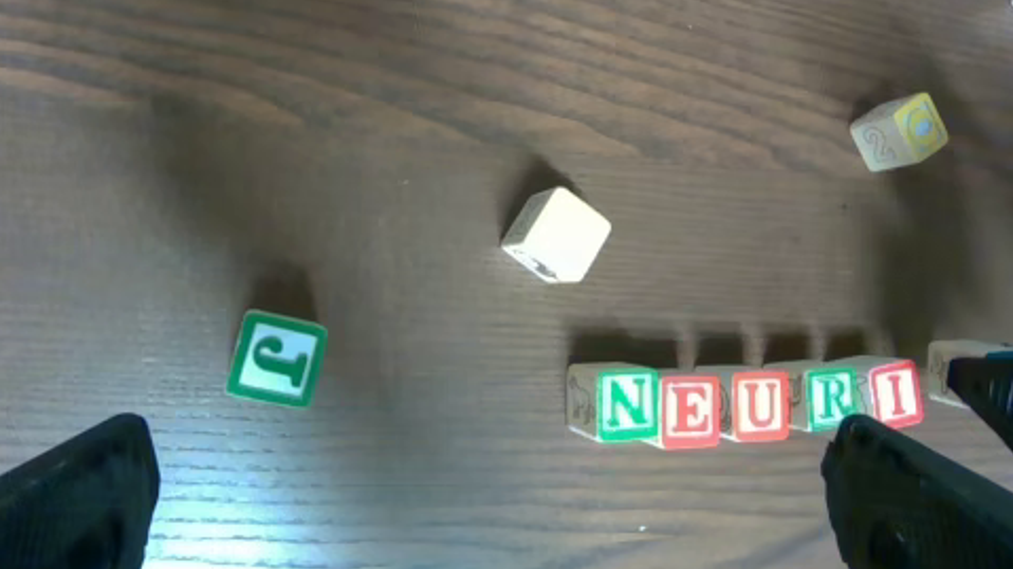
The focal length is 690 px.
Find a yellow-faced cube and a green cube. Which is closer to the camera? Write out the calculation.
Yellow-faced cube: pixel (899, 134), depth ≈ 35.7 cm
Green cube: pixel (280, 347), depth ≈ 24.8 cm
Depths: 24.8 < 35.7
Closer: green cube
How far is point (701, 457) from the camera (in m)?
0.331
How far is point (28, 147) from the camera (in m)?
0.257
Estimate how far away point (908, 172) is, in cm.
39.3
